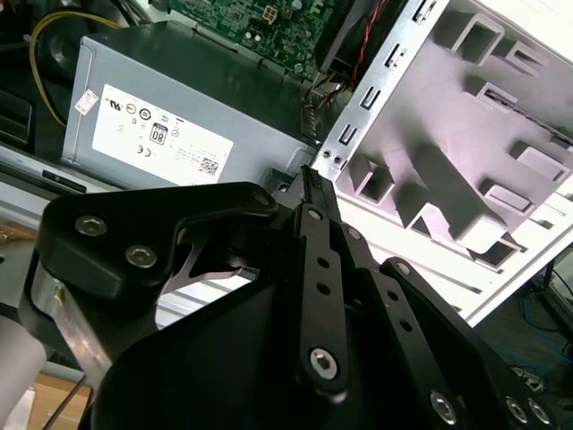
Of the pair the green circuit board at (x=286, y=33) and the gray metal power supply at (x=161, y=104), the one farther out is the green circuit board.
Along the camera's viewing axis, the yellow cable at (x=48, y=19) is 270 mm out.
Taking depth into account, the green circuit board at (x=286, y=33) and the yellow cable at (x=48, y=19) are 186 mm apart.
